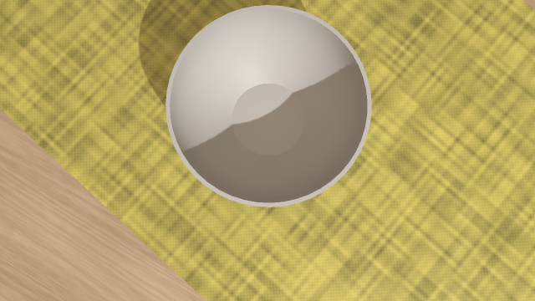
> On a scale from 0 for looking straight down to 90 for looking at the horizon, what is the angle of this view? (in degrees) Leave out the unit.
7
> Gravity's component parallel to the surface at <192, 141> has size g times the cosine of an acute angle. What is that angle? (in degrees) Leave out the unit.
29
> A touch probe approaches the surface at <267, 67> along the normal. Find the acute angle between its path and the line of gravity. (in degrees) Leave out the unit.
39
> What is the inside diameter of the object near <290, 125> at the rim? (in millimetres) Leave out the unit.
117
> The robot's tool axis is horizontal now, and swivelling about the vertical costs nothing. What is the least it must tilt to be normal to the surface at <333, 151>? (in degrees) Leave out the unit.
35
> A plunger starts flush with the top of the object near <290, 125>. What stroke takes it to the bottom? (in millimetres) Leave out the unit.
50
